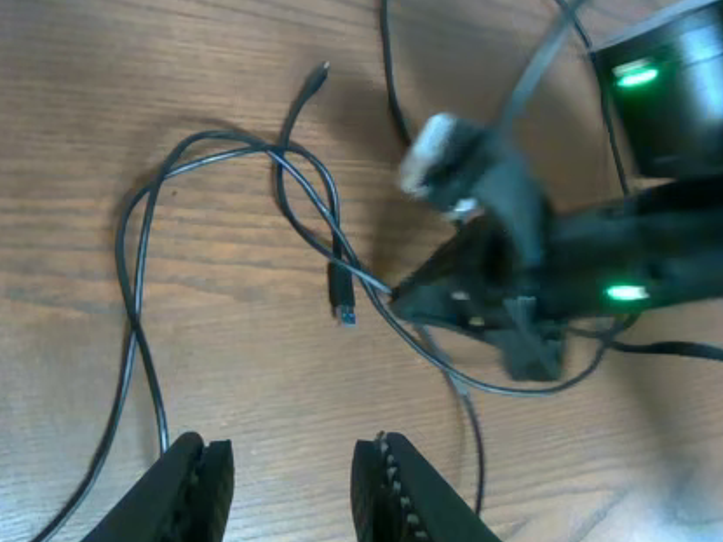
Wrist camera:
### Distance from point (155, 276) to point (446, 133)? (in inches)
About 7.2 inches apart.

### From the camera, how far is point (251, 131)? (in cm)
37.2 centimetres from the camera.

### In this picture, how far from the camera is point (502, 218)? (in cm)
I'd say 28.9 centimetres.

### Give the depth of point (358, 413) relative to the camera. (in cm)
It's about 38.0 centimetres away.

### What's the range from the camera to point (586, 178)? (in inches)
It's about 20.6 inches away.

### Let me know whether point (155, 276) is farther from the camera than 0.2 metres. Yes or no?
Yes.

